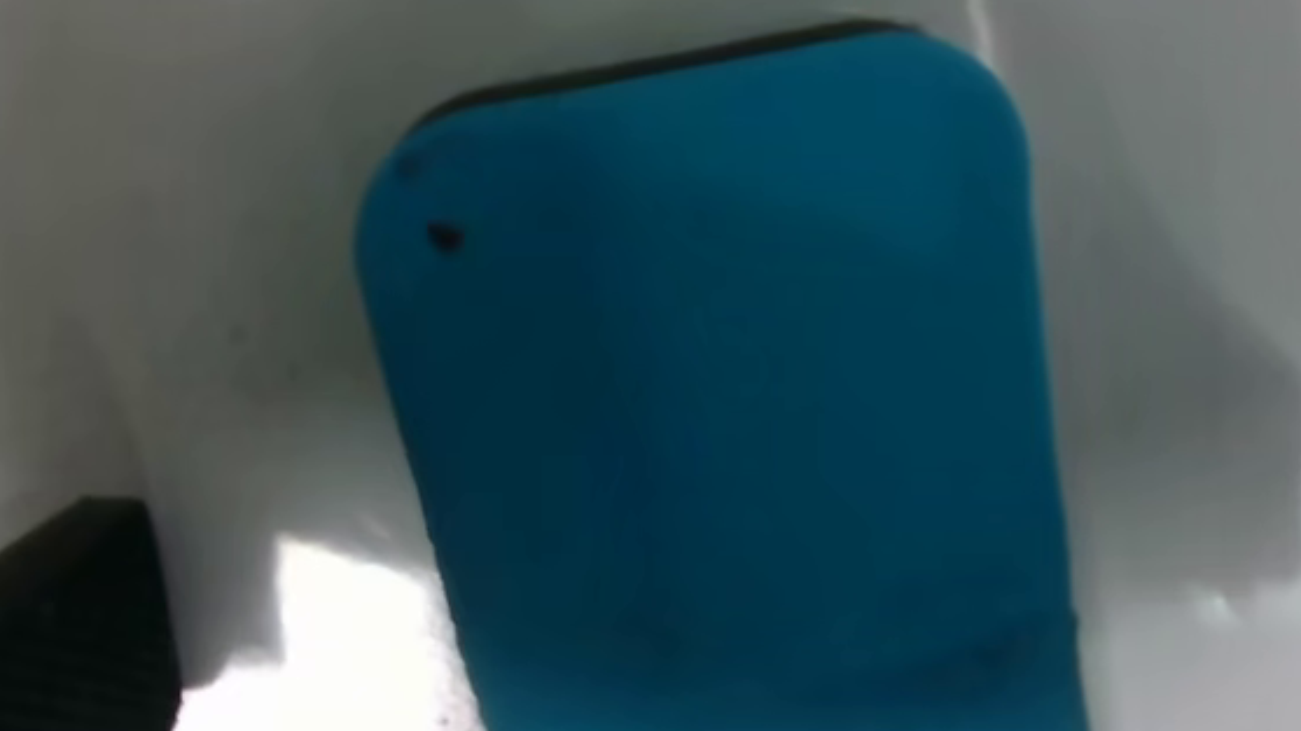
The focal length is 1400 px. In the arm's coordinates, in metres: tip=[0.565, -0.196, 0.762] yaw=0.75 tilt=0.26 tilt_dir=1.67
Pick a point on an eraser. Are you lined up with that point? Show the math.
Eraser: pixel (729, 405)
Going straight down, the gripper lands at: (776, 636)
Gap right in the picture ~ -0.005 m
Gap up in the picture ~ 0.022 m
Picture right, in the arm's axes = (cos(yaw), sin(yaw)) = (cos(0.75), sin(0.75)) = (0.732, 0.682)
Picture up, in the arm's axes = (-sin(yaw), cos(yaw)) = (-0.682, 0.732)
Move = gap right * picture right + gap up * picture up = -0.005 * (0.732, 0.682) + 0.022 * (-0.682, 0.732) = (-0.019, 0.013) m
New position = tip + move = (0.565, -0.196) + (-0.019, 0.013) = (0.546, -0.183) m
Distance to move = sqrt((-0.019)**2 + 0.013**2) = 0.023 m
Lined up (within 0.02 m)? 0.023 >= 0.02, so no
